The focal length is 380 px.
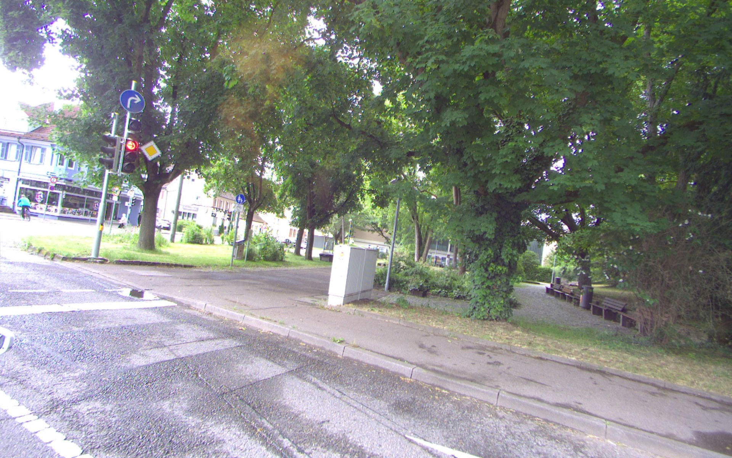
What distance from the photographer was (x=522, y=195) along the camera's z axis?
23.6 feet

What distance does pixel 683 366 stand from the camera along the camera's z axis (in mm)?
6574

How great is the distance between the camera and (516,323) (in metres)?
8.74

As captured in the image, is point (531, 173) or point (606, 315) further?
point (606, 315)

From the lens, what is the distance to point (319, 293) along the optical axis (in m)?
11.2

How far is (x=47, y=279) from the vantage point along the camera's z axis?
739 cm

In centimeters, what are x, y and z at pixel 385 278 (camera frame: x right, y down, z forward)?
(69, 146, 1478)

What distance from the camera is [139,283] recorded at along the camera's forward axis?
834cm

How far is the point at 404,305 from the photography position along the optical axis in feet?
30.5

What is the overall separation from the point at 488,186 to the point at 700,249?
3.98 meters

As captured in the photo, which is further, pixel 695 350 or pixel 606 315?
pixel 606 315

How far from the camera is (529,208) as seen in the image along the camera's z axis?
8.39 m

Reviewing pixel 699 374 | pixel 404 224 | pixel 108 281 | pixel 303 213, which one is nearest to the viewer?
pixel 699 374

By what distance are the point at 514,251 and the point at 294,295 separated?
545cm

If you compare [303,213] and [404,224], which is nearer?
[303,213]

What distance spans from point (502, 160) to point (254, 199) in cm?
2732

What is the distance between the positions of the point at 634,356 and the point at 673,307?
1.53 m

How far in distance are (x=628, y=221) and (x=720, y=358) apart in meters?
4.61

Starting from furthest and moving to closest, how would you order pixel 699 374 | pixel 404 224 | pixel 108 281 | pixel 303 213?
1. pixel 404 224
2. pixel 303 213
3. pixel 108 281
4. pixel 699 374

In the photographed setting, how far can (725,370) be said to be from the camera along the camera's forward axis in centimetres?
660

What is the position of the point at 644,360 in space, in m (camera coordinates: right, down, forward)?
(4.81, 2.03, 6.54)

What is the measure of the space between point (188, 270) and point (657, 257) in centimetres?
1243

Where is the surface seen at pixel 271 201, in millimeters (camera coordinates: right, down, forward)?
(-8194, -3092, 32151)
